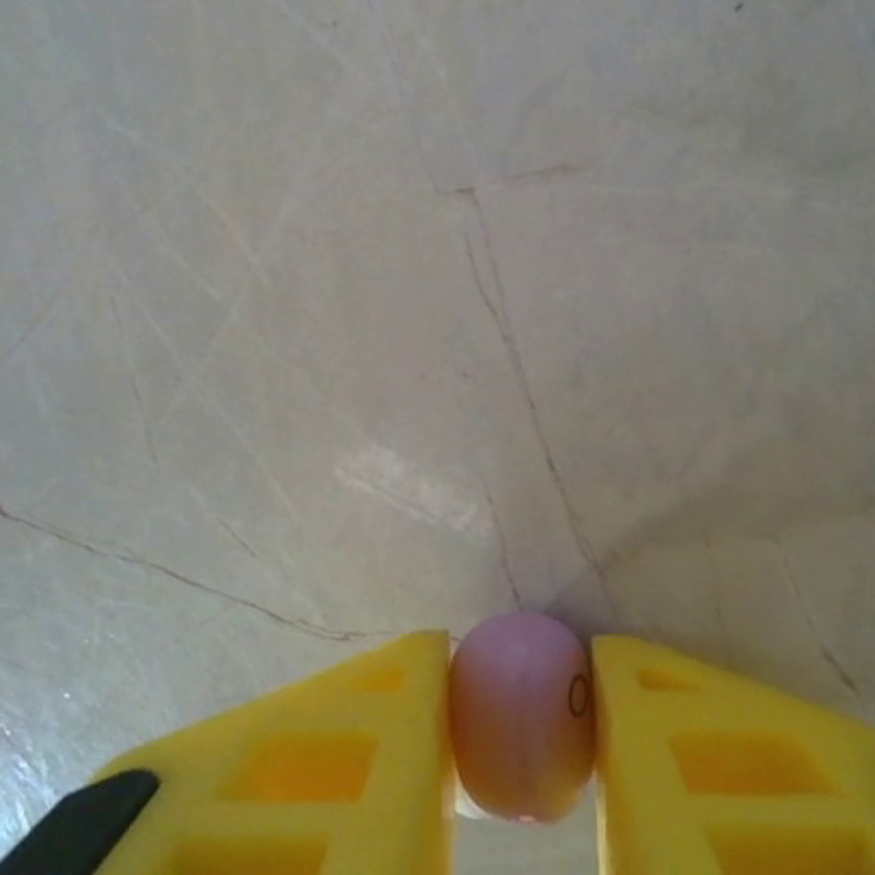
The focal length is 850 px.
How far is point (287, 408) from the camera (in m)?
0.101
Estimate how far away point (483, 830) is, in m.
0.107
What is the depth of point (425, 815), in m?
0.063
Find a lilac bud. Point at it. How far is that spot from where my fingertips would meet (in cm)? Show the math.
Where the fingertips would meet: at (522, 680), depth: about 9.3 cm
Lilac bud: at (522, 723), depth: about 8.1 cm
Ahead = object depth - fingertip depth = 8.1 - 9.3 = -1.2 cm
Right of the fingertips: about 0.0 cm
Down from the fingertips: about 0.0 cm
Straight-line distance = sqrt(ahead^2 + right^2 + down^2) = sqrt((-1.2)^2 + 0.0^2 + 0.0^2) = 1.2 cm
